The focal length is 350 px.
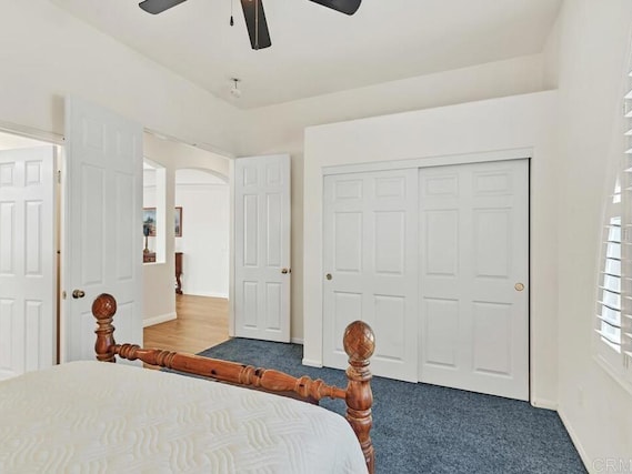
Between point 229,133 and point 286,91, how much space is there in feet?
3.07

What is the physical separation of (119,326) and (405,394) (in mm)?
2475

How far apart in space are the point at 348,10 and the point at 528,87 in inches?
91.7

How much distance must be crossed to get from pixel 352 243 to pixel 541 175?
1669mm

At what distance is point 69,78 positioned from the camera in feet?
8.46

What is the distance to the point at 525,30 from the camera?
3.01m

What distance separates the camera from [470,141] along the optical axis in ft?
10.1

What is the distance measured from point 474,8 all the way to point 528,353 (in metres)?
2.74

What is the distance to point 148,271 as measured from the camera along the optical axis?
507 cm

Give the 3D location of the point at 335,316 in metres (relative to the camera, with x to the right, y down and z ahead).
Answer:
(0.20, 0.82, 3.62)

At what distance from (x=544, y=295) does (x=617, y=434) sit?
4.15 feet

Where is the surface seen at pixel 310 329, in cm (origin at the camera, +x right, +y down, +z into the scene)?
(-6, 96, 367)

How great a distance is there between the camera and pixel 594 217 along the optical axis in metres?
2.03

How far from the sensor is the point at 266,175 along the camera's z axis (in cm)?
448

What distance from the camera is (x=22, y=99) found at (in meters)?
2.31

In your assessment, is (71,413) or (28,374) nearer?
(71,413)

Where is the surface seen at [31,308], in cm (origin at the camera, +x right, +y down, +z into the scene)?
(-231, 58, 275)

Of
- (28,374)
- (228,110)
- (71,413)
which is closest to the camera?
(71,413)

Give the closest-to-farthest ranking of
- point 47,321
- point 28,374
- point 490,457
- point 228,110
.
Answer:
point 28,374, point 490,457, point 47,321, point 228,110

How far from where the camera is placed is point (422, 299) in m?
3.29

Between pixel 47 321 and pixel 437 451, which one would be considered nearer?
pixel 437 451

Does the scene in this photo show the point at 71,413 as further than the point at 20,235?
No

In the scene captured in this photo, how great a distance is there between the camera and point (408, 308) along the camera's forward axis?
3.32 metres
